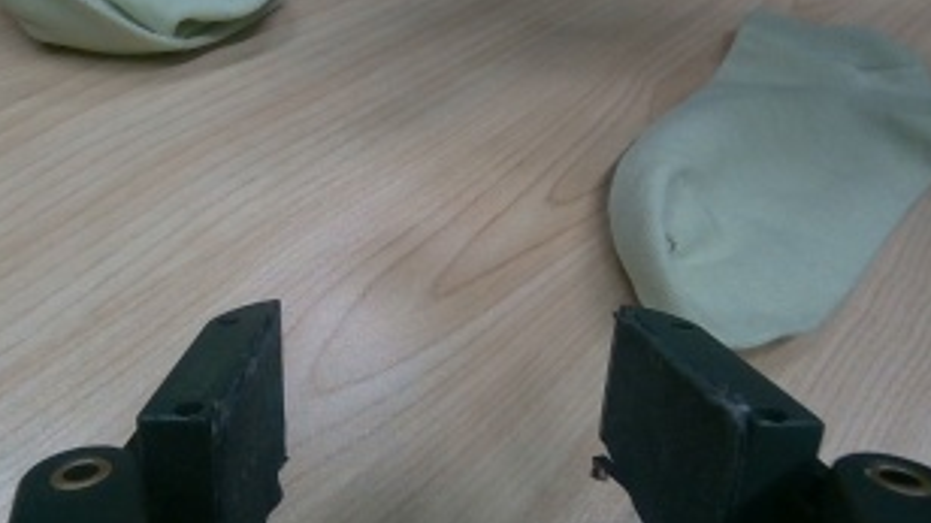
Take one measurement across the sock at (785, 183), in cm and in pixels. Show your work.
Actual size ≈ 6.9 cm
Endpoints: (692, 98), (869, 259)
Size in the image = √((869 - 692)² + (259 - 98)²) = 239 px
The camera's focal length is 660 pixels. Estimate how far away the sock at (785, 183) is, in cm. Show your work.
Depth = focal length · actual size / size in the image = 660 · 6.9 / 239 = 19.1 cm
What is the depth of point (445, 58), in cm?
21.7
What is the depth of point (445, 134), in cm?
19.3
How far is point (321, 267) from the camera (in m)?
0.158
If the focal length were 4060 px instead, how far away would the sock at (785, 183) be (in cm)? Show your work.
Depth = focal length · actual size / size in the image = 4060 · 6.9 / 239 = 117.2 cm
